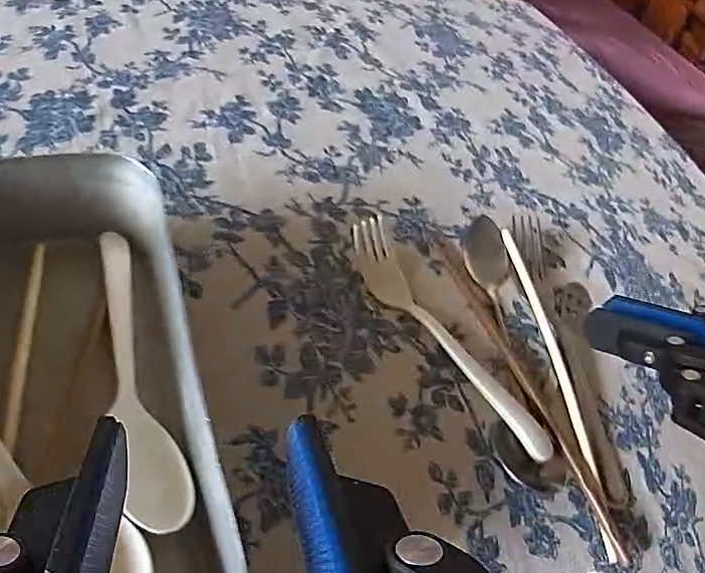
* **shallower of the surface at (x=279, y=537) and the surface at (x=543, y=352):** The surface at (x=279, y=537)
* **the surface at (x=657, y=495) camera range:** 0.282 metres
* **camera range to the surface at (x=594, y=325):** 0.263 metres
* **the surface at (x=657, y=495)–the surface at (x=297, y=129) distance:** 0.307 metres
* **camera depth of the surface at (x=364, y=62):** 0.485 metres
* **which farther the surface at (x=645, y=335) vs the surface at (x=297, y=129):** The surface at (x=297, y=129)
